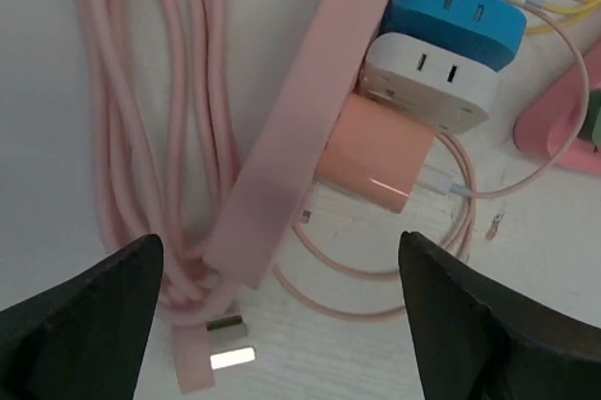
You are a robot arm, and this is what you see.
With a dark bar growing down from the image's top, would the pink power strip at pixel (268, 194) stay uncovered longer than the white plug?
yes

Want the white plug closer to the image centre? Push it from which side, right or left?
right

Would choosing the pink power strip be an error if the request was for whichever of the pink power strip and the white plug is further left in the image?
no

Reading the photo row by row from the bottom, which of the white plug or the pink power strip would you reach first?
the pink power strip

